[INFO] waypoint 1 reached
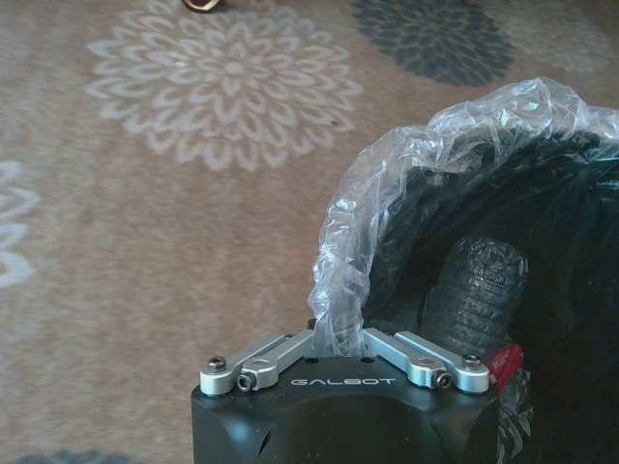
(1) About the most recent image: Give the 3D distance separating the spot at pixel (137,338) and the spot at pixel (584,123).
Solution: 444 mm
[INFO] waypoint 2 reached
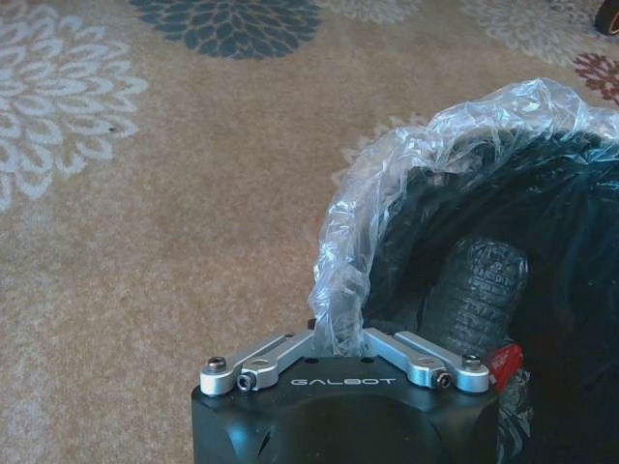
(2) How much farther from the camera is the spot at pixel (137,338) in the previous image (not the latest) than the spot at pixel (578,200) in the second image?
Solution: 211 mm
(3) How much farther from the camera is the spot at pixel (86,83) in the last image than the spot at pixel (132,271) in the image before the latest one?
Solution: 133 mm
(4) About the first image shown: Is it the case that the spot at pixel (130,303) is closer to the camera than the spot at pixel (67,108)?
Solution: yep
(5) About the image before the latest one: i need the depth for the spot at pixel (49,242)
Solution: 459 mm
